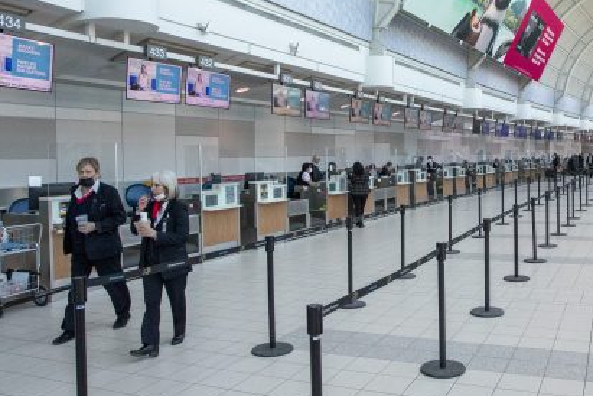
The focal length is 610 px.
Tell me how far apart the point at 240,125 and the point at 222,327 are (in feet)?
32.2

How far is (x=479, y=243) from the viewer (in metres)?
11.7

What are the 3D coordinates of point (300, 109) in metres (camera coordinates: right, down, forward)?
(0.12, -1.92, 13.32)

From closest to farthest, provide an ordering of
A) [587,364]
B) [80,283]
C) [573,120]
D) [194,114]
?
[80,283]
[587,364]
[194,114]
[573,120]

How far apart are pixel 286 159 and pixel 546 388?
527 inches

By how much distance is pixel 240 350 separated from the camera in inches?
227

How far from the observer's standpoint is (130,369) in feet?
17.8

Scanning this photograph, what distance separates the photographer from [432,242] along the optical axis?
11986 mm

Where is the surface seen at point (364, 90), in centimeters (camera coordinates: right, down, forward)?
(190, -297, 1676)

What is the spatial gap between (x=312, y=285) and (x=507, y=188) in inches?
877

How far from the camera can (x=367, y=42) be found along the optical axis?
53.5 ft

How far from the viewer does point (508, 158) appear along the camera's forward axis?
33704 mm

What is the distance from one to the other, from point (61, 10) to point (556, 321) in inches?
275

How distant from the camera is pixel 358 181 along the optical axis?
49.4 feet

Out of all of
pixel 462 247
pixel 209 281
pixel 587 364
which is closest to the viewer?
pixel 587 364

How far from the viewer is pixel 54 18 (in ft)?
28.1

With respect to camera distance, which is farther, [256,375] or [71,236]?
[71,236]

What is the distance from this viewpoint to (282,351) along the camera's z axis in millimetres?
5595

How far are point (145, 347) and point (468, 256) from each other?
6.40m

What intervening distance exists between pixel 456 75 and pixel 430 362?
63.3 feet

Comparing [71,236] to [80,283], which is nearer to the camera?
[80,283]

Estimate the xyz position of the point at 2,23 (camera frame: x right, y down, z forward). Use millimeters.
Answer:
(-3241, -1943, 7317)

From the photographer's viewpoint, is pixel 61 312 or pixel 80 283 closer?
pixel 80 283
